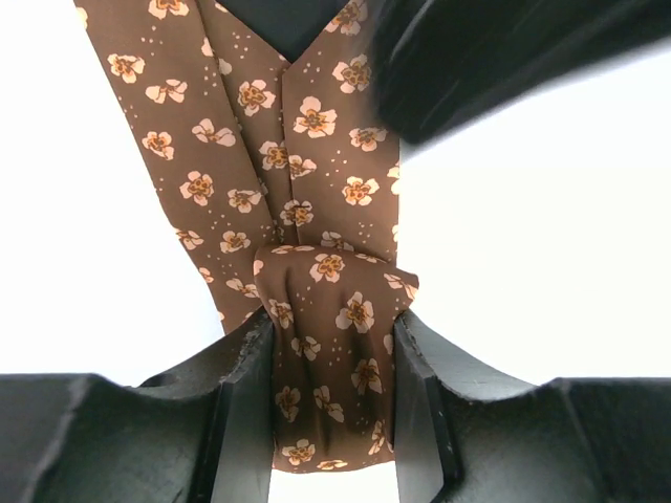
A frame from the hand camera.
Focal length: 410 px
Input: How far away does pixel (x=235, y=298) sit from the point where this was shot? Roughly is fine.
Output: about 141 mm
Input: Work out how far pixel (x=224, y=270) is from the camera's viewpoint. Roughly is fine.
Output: about 137 mm
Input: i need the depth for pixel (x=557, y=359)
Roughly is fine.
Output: about 160 mm
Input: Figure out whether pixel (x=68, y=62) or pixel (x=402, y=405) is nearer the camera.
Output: pixel (x=402, y=405)
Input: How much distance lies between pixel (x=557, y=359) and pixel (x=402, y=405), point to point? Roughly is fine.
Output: about 95 mm
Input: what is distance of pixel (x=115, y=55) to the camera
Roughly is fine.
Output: about 113 mm
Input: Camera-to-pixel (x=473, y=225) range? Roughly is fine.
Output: about 141 mm
